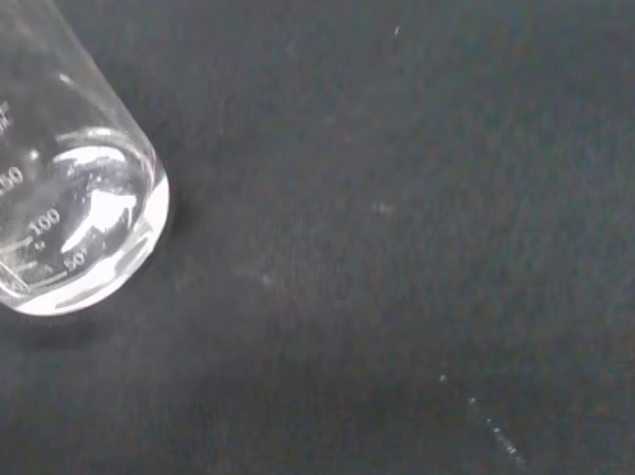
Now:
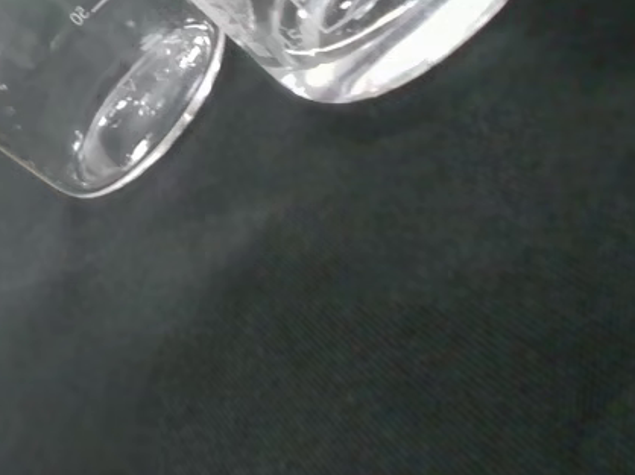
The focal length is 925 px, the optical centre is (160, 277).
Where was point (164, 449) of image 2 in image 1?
out of view
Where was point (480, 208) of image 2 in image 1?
[117, 417]
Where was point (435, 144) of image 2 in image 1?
[91, 365]
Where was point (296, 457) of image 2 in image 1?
out of view
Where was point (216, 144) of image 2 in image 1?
out of view
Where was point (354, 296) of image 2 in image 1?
[42, 462]
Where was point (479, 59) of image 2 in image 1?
[117, 311]
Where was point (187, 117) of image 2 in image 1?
out of view
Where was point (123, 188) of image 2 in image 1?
out of view
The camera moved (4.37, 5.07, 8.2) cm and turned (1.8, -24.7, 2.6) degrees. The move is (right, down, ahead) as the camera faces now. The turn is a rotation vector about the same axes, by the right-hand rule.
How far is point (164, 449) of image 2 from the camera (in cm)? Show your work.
Match in image 1: out of view, so can't triangulate
Estimated depth ≈ 15.9 cm
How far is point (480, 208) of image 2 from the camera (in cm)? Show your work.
Match in image 1: (117, 417)
Lens distortion: small
Without the rotation = (117, 417) rotated by (-1.8, 24.7, -2.6) degrees = (543, 452)
Shift in y = 452 - 208 = 244 px
Pixels from centre = 452 - 277 = 175 px
Depth = (focal length · move down - pixels from centre · move ahead) / shift = (925 · 5.07 - 175 · 8.2) / 244 = (4689.75 - 1435) / 244 = 3254.75 / 244 = 13.3 cm
